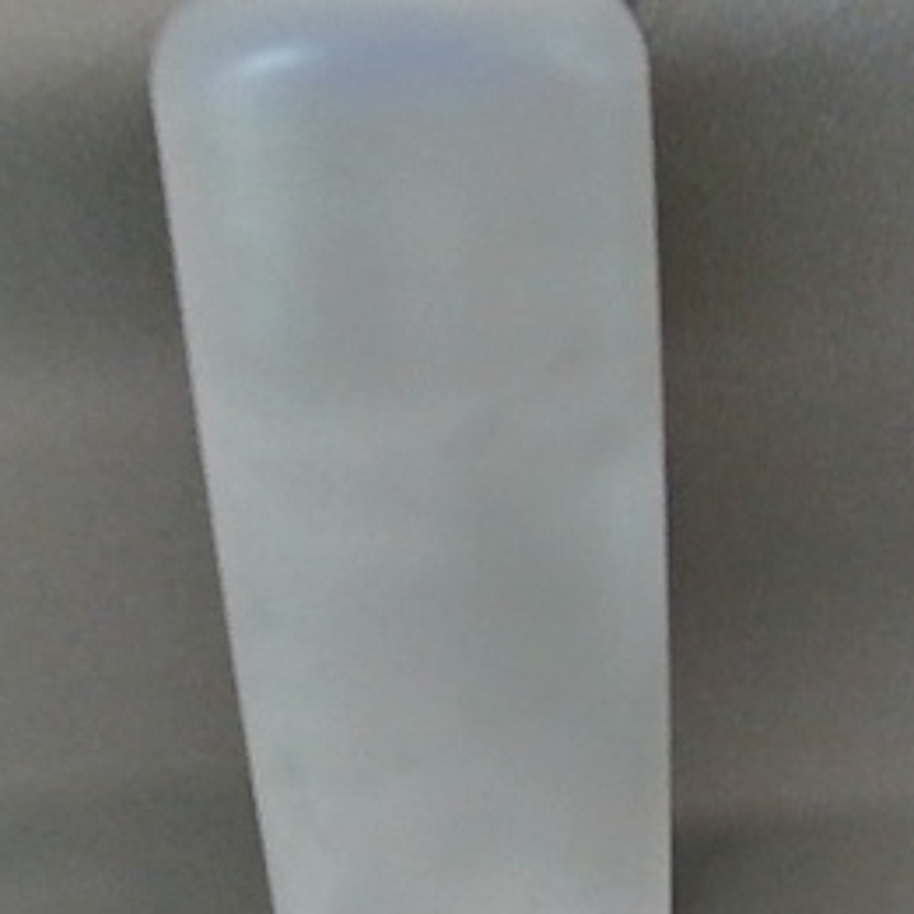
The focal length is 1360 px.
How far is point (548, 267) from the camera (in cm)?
10.7
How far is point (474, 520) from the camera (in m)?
0.11
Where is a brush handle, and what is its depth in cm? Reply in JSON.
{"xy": [407, 117], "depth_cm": 10.1}
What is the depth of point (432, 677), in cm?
11.5
